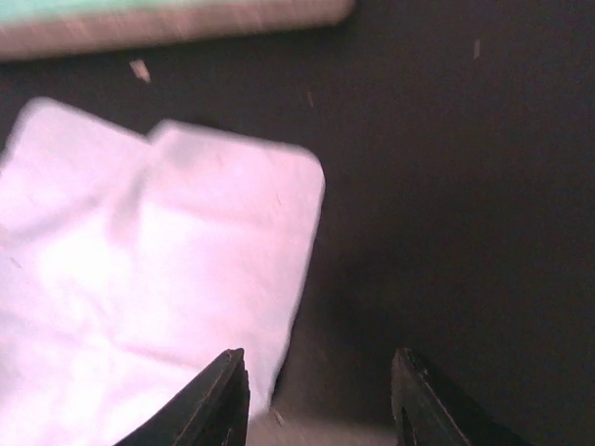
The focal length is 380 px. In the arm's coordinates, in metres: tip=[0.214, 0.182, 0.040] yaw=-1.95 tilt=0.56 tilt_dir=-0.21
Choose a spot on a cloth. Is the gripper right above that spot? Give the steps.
Cloth: pixel (155, 251)
Spot straight below the gripper: (330, 344)
Offset right in the image ~ -0.064 m
Offset up in the image ~ 0.033 m
Image right, in the arm's axes = (cos(yaw), sin(yaw)) = (cos(-1.95), sin(-1.95)) = (-0.370, -0.929)
Image up, in the arm's axes = (-sin(yaw), cos(yaw)) = (0.929, -0.370)
Move = offset right * image right + offset up * image up = -0.064 * (-0.370, -0.929) + 0.033 * (0.929, -0.370) = (0.054, 0.047) m
New position = tip + move = (0.214, 0.182) + (0.054, 0.047) = (0.268, 0.229) m
Length of the move = sqrt(0.054**2 + 0.047**2) = 0.072 m
Lined up (within 0.02 m)? 0.072 >= 0.02, so no
